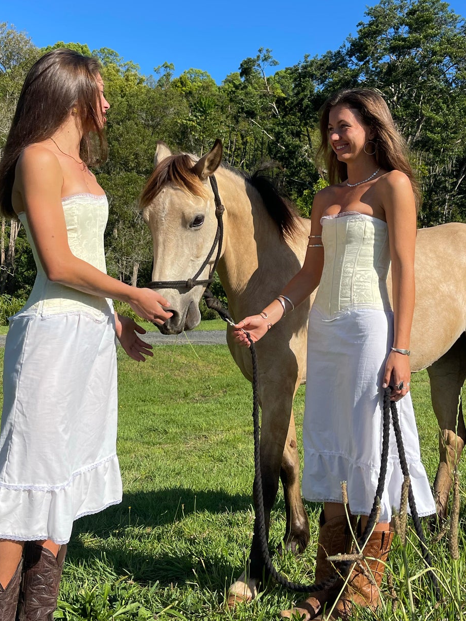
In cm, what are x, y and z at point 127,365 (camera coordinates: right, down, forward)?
(-187, 96, 1166)

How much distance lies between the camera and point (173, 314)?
307 centimetres

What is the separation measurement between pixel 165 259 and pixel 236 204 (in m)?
0.66

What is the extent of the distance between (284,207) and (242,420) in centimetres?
570

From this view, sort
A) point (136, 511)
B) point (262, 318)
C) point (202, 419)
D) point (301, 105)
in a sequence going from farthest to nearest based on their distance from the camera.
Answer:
point (301, 105) → point (202, 419) → point (136, 511) → point (262, 318)

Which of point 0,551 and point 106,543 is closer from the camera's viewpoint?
point 0,551

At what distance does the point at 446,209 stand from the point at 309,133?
760 cm

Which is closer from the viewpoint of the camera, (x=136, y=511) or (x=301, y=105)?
(x=136, y=511)

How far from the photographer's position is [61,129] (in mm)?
2485

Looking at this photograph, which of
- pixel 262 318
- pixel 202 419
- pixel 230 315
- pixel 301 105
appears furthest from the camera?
pixel 301 105

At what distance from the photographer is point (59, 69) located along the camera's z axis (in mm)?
2420

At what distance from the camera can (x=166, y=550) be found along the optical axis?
3844 millimetres

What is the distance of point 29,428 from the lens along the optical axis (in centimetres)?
236

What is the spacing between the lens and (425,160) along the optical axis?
27655 mm

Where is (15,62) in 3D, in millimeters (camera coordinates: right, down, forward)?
(-12577, -14299, 35970)

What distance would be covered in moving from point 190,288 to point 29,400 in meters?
1.10

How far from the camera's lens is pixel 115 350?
2.70m

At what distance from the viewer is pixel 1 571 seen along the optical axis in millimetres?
2432

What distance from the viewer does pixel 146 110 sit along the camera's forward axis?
3129 centimetres

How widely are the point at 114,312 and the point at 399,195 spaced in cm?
129

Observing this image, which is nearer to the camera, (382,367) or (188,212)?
(382,367)

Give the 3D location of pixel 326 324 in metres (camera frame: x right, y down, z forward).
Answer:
(0.40, 0.06, 2.80)

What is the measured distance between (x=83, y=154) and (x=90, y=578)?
6.93 feet
